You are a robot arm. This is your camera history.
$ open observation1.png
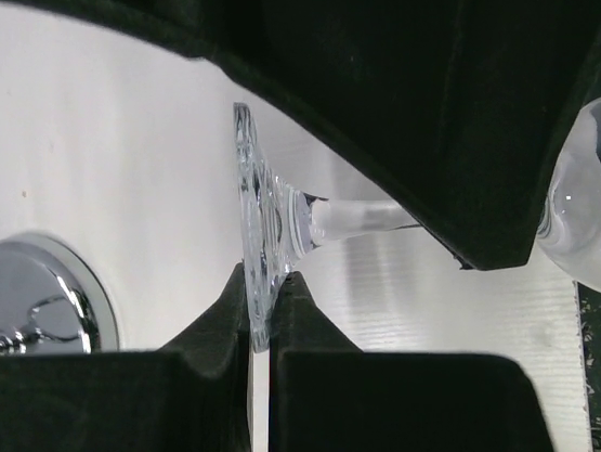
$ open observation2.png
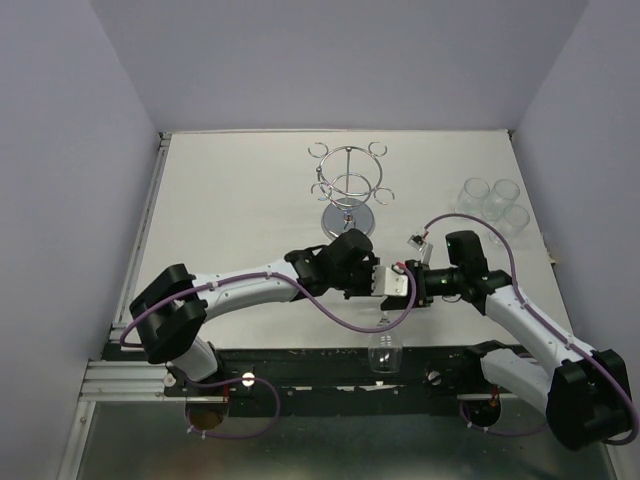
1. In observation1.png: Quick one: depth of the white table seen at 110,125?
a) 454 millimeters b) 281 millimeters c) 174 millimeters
b
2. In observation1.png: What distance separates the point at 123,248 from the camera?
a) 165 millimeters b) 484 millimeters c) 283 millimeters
c
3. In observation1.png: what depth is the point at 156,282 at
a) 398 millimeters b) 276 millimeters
b
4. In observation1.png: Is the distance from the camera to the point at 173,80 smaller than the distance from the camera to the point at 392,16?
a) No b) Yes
a
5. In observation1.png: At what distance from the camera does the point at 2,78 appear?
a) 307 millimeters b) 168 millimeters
a
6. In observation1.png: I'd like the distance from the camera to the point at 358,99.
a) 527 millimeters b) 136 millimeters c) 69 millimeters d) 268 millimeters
c
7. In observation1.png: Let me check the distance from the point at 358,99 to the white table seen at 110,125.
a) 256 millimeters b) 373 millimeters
a
